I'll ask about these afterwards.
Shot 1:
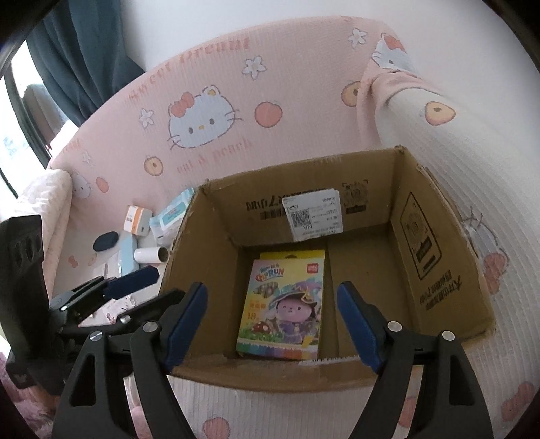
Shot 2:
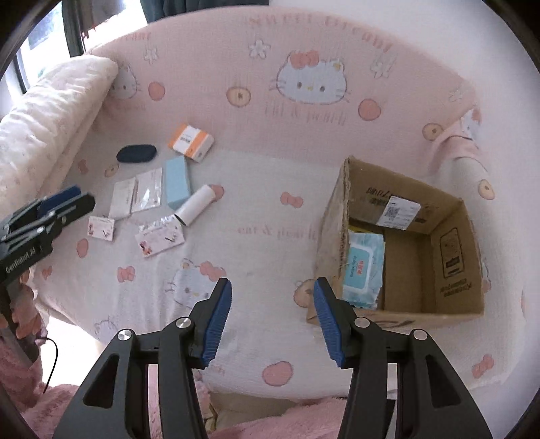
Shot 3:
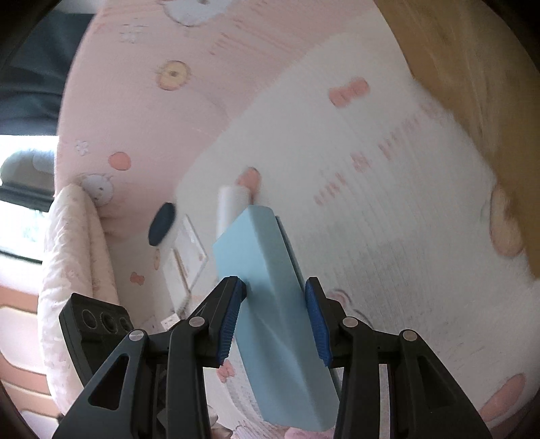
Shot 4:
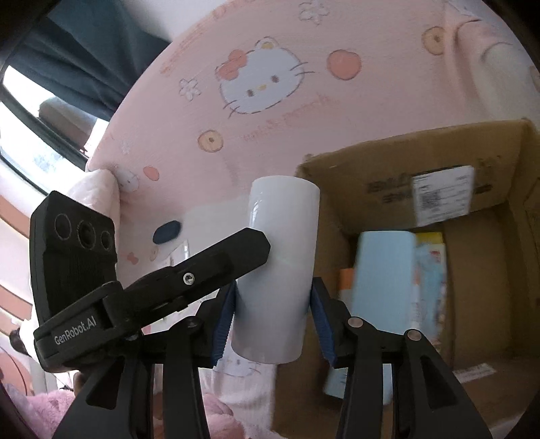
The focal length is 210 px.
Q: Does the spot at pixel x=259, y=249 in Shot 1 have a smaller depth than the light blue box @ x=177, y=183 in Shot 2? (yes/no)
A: Yes.
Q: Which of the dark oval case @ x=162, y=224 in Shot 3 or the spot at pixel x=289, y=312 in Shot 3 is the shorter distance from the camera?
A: The spot at pixel x=289, y=312 in Shot 3.
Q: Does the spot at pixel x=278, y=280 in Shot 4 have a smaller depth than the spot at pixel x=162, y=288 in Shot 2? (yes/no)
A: Yes.
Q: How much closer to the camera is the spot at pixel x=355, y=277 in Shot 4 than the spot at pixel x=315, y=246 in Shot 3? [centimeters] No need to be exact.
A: 5 centimeters.
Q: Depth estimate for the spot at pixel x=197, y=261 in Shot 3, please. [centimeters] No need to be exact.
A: 38 centimeters.
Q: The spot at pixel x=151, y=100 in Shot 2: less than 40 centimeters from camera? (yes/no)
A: No.
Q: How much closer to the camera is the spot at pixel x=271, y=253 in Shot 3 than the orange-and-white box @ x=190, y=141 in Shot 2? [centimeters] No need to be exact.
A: 40 centimeters.
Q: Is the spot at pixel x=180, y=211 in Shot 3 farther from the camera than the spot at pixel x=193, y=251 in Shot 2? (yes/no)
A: Yes.
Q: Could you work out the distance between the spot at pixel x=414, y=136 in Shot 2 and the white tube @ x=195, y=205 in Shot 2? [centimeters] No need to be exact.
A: 63 centimeters.
